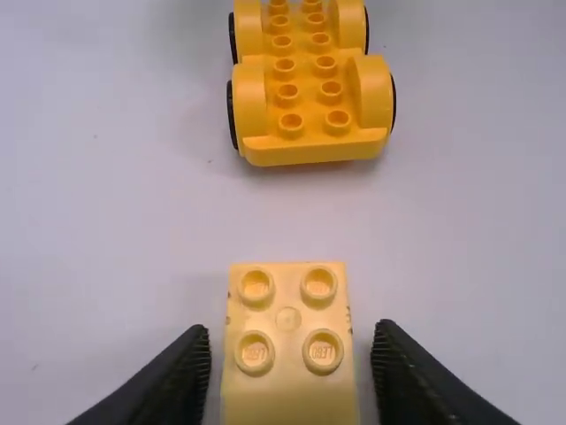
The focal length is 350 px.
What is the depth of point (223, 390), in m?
0.077
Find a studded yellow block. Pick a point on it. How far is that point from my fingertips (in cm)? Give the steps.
Where the fingertips would meet: at (292, 341), depth ≈ 9.5 cm
Studded yellow block: at (287, 374), depth ≈ 7.8 cm
Ahead = object depth - fingertip depth = 7.8 - 9.5 = -1.7 cm
Right of the fingertips ≈ -0.1 cm
Down from the fingertips ≈ 0.1 cm
Total distance = √(ahead² + right² + down²) = √((-1.7)² + (-0.1)² + 0.1²) = 1.7 cm
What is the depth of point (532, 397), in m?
0.093
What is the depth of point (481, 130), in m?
0.146
